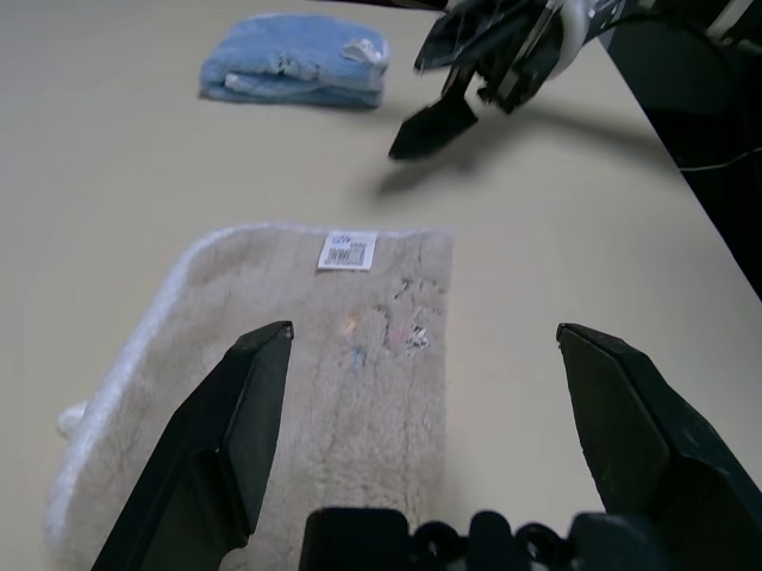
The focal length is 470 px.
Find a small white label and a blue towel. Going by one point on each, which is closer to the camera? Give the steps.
Small white label: at (348, 250), depth ≈ 28.1 cm
Blue towel: at (279, 58), depth ≈ 40.9 cm
Compare the depths: 28.1 < 40.9
Closer to the camera: small white label
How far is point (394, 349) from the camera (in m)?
0.236
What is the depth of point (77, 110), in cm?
41.0
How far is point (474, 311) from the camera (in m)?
0.263
